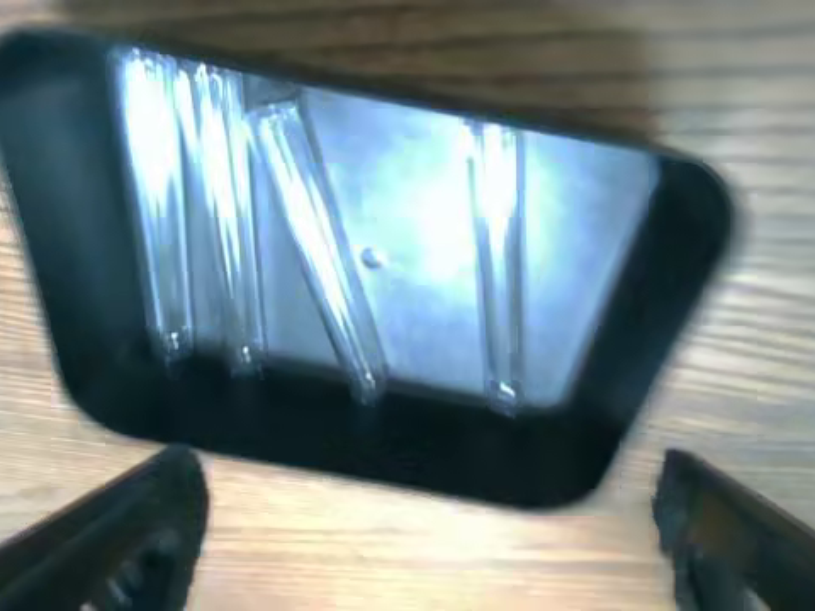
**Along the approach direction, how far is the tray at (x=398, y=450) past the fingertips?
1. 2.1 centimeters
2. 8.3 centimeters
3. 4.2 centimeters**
2.

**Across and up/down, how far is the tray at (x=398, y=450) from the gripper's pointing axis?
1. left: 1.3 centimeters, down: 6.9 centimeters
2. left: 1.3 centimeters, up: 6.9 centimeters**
1.

